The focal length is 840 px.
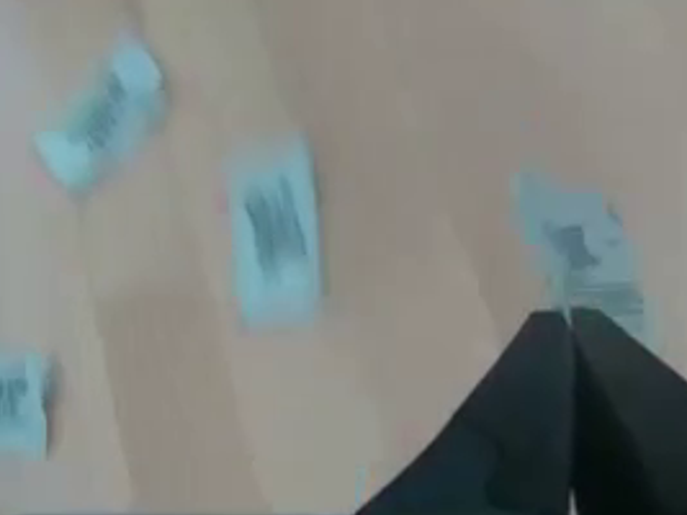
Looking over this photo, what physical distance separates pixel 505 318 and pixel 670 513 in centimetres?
21.0

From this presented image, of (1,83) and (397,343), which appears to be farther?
(1,83)

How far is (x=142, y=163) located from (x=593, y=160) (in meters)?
0.172

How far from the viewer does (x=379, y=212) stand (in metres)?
0.294

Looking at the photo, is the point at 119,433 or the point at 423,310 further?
the point at 119,433

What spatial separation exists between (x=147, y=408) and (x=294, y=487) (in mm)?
63

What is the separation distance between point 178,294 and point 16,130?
0.108 m

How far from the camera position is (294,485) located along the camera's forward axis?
28.3 centimetres

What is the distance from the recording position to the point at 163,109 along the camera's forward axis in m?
0.338

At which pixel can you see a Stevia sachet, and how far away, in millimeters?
[572, 245], 265 millimeters

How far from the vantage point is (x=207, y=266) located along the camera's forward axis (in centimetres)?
31.4

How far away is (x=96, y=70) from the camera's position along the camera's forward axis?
354 mm

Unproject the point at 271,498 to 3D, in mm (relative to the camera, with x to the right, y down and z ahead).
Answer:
(-22, 79, 285)

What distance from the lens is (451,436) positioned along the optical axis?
71mm

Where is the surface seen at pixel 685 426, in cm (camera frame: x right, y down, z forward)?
(3.0, 1.5, 7.0)

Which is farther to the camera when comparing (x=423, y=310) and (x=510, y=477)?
(x=423, y=310)

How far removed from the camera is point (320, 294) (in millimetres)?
295

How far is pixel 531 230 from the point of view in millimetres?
272
